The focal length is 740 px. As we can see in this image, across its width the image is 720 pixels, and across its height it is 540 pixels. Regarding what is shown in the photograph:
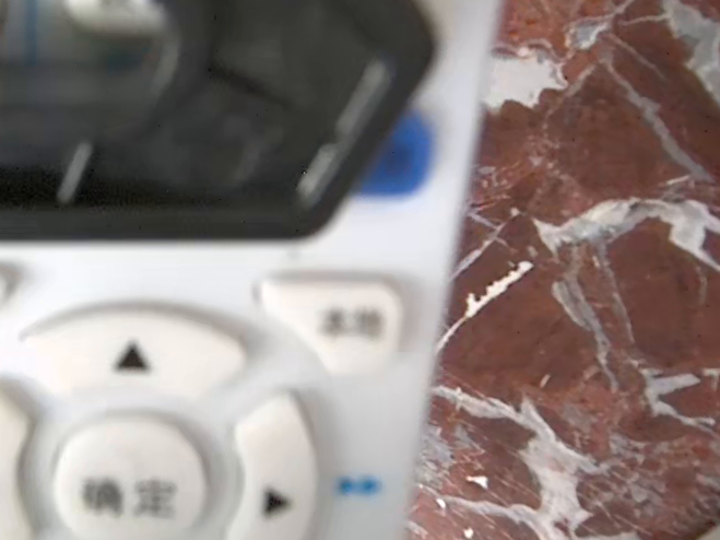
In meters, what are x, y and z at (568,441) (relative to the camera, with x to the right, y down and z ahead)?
(0.048, 0.040, 0.214)

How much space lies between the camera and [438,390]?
218mm

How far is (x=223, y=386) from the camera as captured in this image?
0.055 m

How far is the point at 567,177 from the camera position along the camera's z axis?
211 mm

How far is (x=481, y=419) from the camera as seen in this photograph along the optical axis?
0.712 feet

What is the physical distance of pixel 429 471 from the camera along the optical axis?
0.220 m

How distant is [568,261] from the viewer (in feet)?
0.695

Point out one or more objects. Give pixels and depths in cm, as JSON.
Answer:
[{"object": "long white plastic remote control", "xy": [150, 403], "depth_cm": 5.4}]

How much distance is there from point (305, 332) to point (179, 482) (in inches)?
0.57

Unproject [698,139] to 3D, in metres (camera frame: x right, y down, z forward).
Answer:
(0.074, -0.029, 0.207)

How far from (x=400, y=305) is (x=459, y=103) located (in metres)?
0.014

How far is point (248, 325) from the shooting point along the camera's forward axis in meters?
0.054

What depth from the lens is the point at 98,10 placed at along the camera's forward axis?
0.140 feet

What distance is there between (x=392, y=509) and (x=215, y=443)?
1.6 cm
